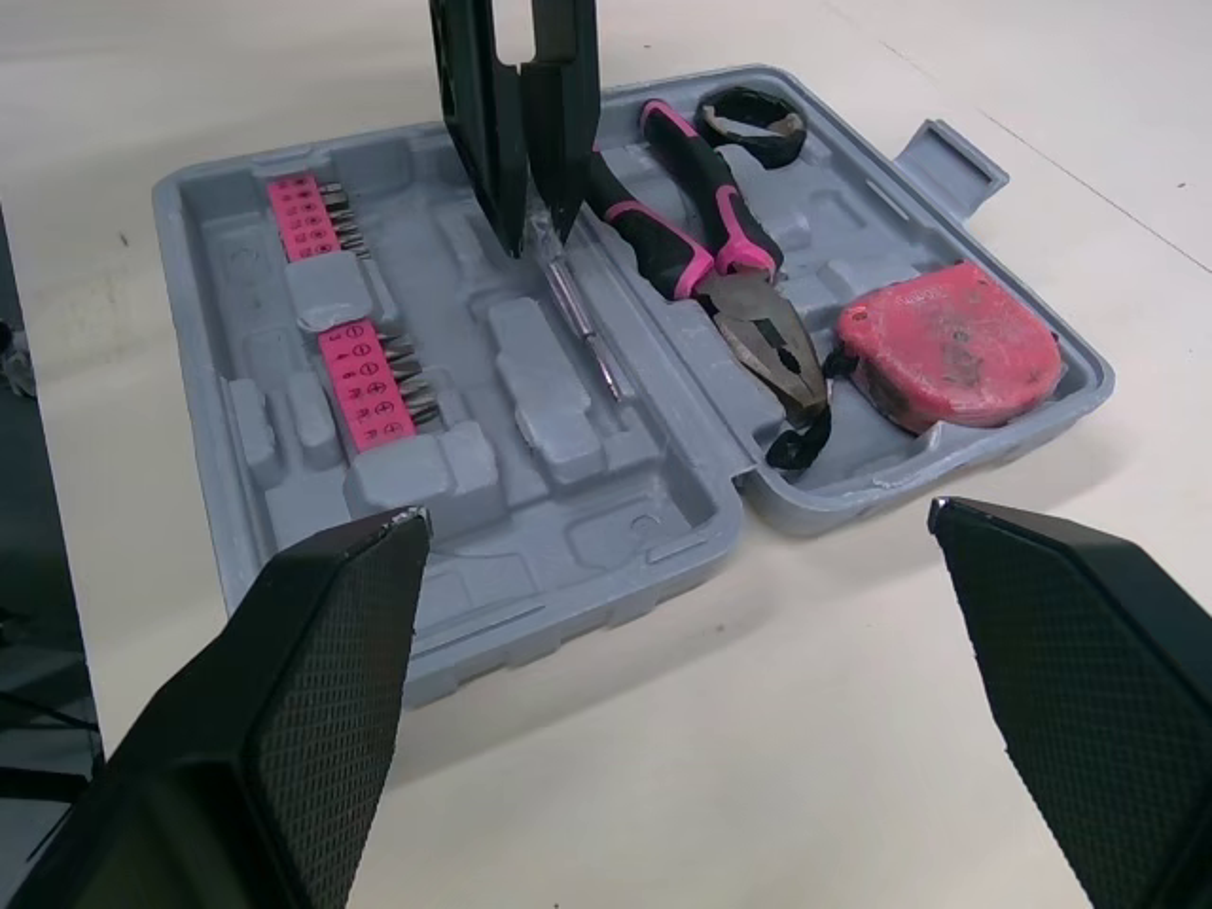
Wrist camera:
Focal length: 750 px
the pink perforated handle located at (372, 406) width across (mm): 16
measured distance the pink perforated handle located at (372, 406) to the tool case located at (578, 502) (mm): 60
